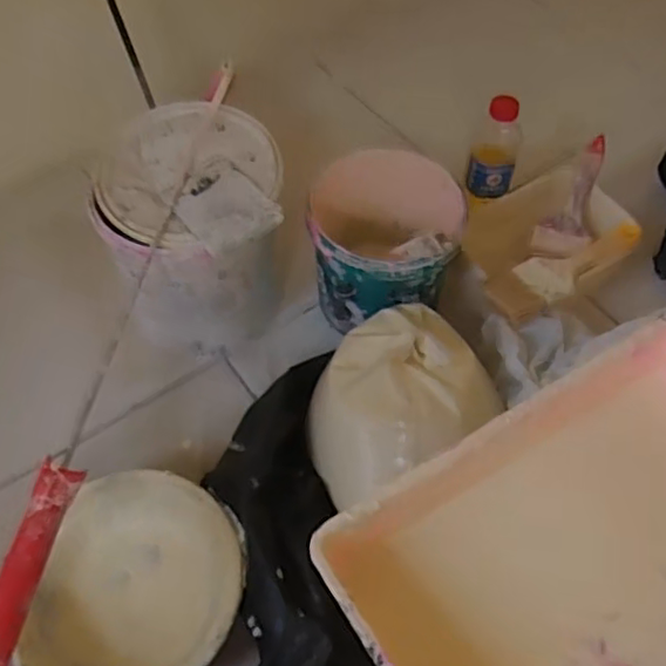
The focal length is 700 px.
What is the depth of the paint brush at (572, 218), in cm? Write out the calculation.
Edges: (605, 137), (531, 252)
Physical size across the view ≈ 16.5 cm
Apparent size = sqrt((605 - 531)^2 + (252 - 137)^2) = 137 px
Distance = focal length * physical size / apparent size = 700 * 16.5 / 137 = 84.3 cm
